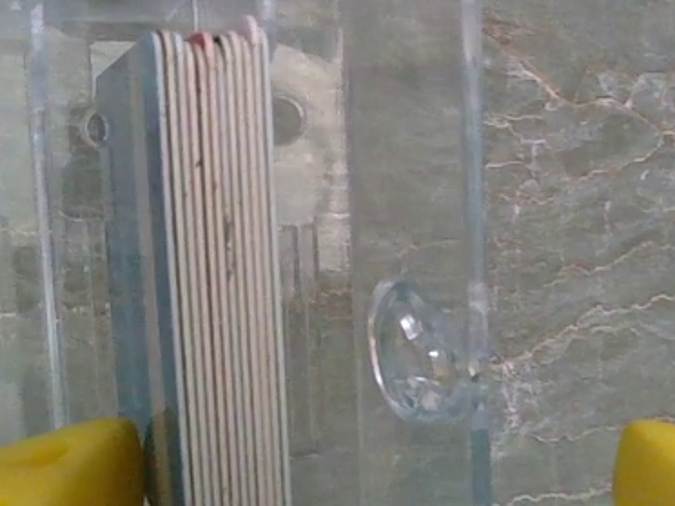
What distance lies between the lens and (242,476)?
71mm

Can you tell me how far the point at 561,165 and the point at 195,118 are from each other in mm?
140

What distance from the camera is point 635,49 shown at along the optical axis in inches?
7.28

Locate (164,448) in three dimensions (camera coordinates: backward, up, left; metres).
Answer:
(-0.079, -0.021, 0.018)

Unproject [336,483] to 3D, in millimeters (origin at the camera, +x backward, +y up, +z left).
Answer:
(-184, -57, 0)

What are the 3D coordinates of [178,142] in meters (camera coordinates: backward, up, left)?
(-0.066, 0.010, 0.015)

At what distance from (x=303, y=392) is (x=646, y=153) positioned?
113mm

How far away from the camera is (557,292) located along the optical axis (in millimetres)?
190

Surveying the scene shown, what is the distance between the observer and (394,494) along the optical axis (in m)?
0.19

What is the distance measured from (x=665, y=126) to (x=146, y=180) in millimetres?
166

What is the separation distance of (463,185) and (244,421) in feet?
0.40

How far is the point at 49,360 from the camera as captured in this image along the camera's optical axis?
0.16 m

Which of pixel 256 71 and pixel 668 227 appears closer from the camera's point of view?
pixel 256 71

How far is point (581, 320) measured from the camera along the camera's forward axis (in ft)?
0.64

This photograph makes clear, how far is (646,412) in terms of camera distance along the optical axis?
0.20 metres

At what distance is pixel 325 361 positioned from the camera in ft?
0.58

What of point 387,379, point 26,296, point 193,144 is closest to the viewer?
point 193,144

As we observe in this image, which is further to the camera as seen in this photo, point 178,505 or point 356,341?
point 356,341

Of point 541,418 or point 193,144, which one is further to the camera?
point 541,418

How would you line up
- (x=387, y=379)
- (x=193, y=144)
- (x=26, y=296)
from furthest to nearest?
(x=387, y=379) → (x=26, y=296) → (x=193, y=144)

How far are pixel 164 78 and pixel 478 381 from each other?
14.3 centimetres

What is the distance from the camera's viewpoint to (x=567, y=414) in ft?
0.65

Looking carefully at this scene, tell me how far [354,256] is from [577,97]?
7.4 centimetres
